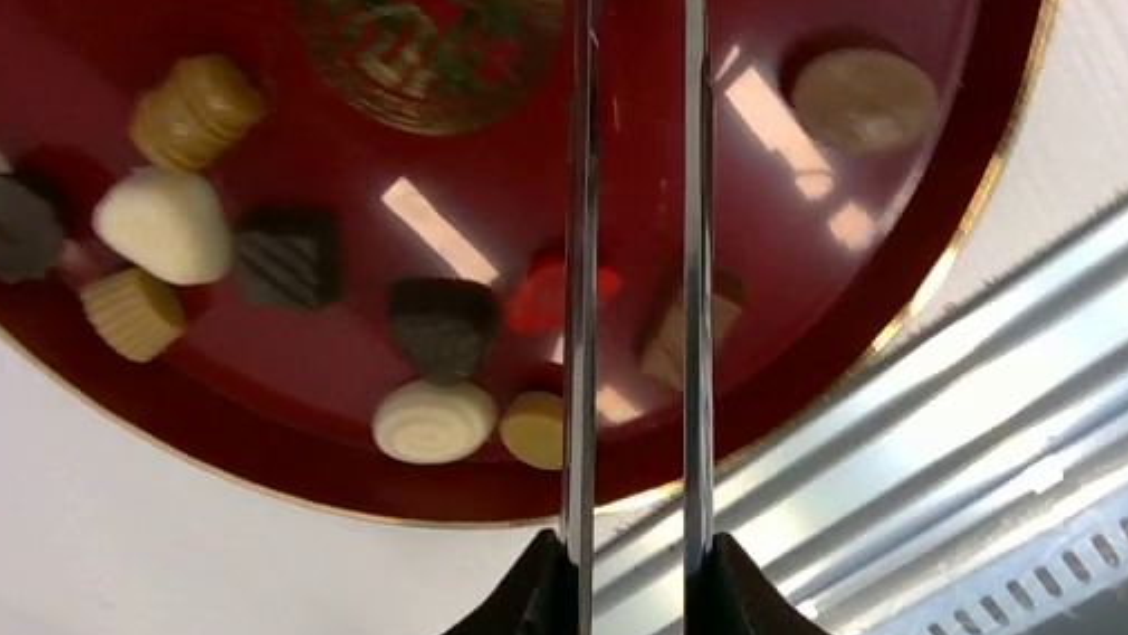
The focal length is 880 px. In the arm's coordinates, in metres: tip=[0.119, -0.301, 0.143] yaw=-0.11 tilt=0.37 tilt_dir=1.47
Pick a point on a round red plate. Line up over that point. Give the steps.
Round red plate: pixel (68, 10)
Where the gripper would land: (639, 302)
Offset right in the image: about -0.146 m
Offset up in the image: about 0.078 m
Image right, in the arm's axes = (cos(yaw), sin(yaw)) = (cos(-0.11), sin(-0.11)) = (0.994, -0.110)
Image up, in the arm's axes = (-sin(yaw), cos(yaw)) = (0.110, 0.994)
Move = offset right * image right + offset up * image up = -0.146 * (0.994, -0.110) + 0.078 * (0.110, 0.994) = (-0.137, 0.094) m
Target = tip + move = (0.119, -0.301) + (-0.137, 0.094) = (-0.018, -0.207) m
Length of the move = sqrt((-0.137)^2 + 0.094^2) = 0.166 m
Lined up before the move (within 0.02 m)? 0.166 >= 0.02, so no
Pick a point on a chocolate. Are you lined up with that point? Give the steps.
Chocolate: pixel (5, 231)
Where the gripper would land: (639, 302)
Offset right in the image: about -0.169 m
Offset up in the image: about 0.026 m
Image right, in the arm's axes = (cos(yaw), sin(yaw)) = (cos(-0.11), sin(-0.11)) = (0.994, -0.110)
Image up, in the arm's axes = (-sin(yaw), cos(yaw)) = (0.110, 0.994)
Move = offset right * image right + offset up * image up = -0.169 * (0.994, -0.110) + 0.026 * (0.110, 0.994) = (-0.165, 0.044) m
Target = tip + move = (0.119, -0.301) + (-0.165, 0.044) = (-0.046, -0.257) m
Length of the move = sqrt((-0.165)^2 + 0.044^2) = 0.171 m
Lined up (within 0.02 m)? 0.171 >= 0.02, so no
